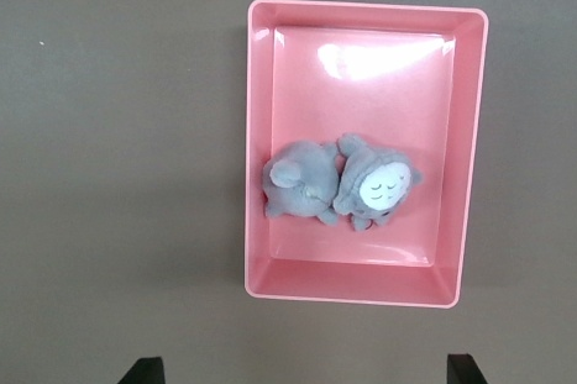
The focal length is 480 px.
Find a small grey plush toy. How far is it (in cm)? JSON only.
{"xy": [300, 175], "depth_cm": 53.9}
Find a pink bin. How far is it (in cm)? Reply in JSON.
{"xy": [388, 73], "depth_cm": 58.2}
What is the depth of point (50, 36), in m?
0.584
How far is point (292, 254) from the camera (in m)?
0.638
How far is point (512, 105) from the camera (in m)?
0.584
